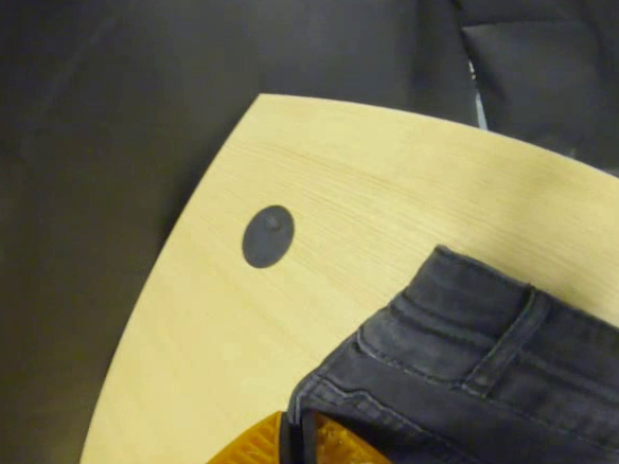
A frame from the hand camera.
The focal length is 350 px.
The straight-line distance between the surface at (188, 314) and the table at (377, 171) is 22 cm.
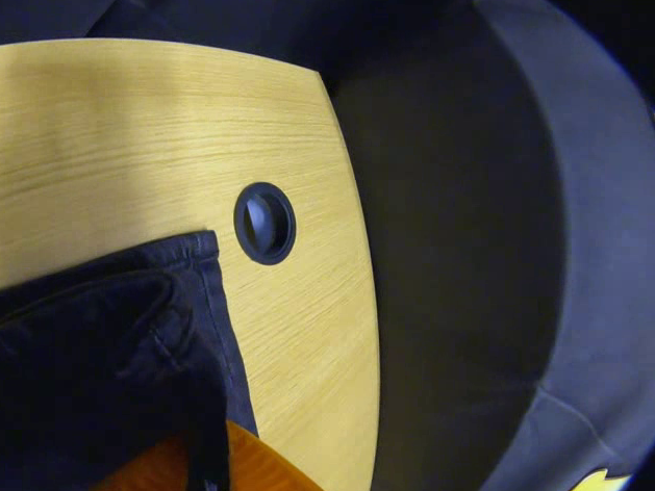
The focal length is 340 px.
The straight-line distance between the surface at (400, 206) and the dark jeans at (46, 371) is 34 cm.
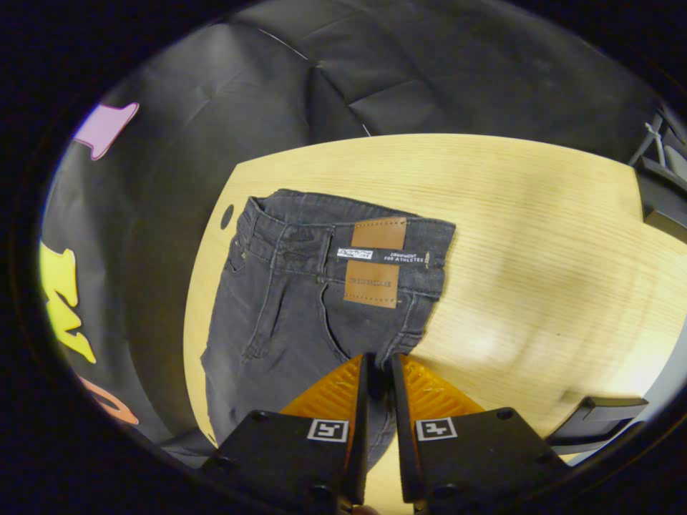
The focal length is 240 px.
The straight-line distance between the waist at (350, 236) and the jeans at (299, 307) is 8 cm.
